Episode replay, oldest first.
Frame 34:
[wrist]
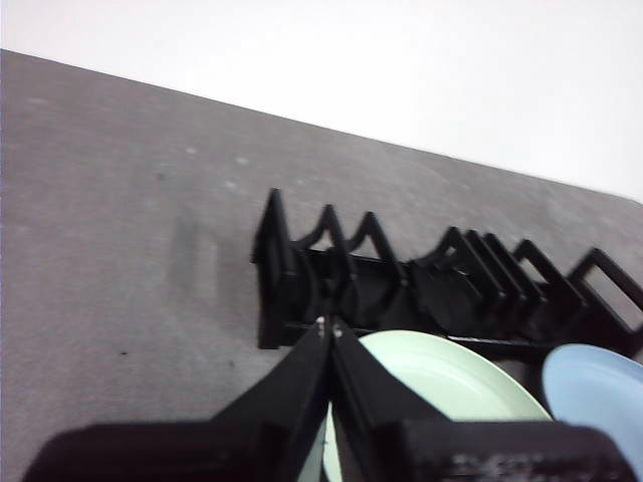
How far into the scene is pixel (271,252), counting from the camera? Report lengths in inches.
14.9

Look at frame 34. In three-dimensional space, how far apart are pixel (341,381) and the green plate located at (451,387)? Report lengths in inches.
12.3

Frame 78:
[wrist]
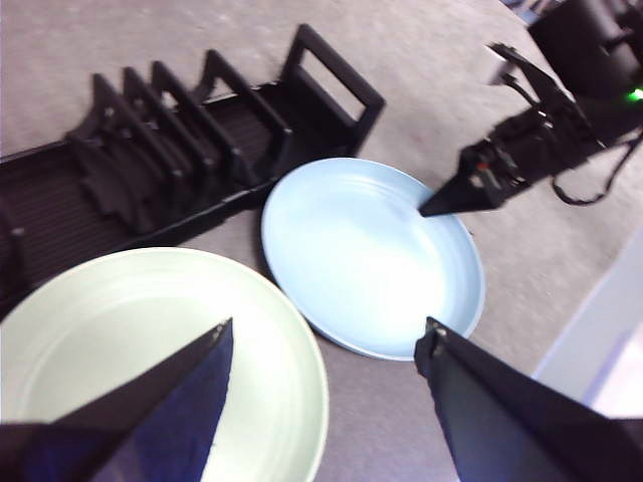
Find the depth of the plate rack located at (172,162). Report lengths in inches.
11.8

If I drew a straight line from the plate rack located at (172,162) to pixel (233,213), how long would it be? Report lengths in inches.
3.6

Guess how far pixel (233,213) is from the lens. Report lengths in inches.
15.1

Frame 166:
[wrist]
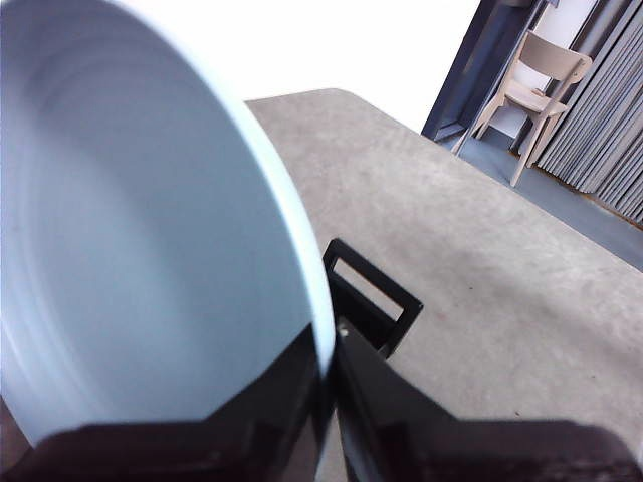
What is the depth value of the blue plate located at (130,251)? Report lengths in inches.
6.8

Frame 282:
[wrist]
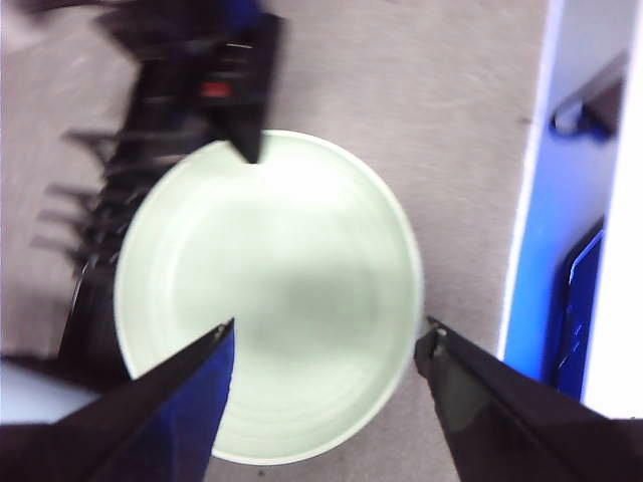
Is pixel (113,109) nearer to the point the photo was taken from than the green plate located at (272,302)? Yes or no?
no

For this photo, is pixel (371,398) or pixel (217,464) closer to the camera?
pixel (371,398)

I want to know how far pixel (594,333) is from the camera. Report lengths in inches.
11.7

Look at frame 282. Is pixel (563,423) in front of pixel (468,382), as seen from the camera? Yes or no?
yes

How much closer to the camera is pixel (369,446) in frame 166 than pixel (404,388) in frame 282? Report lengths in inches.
9.3

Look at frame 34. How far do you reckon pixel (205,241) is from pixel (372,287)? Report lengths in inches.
6.6

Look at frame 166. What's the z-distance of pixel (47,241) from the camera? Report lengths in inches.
7.5

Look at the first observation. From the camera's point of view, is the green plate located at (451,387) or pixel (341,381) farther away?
green plate located at (451,387)

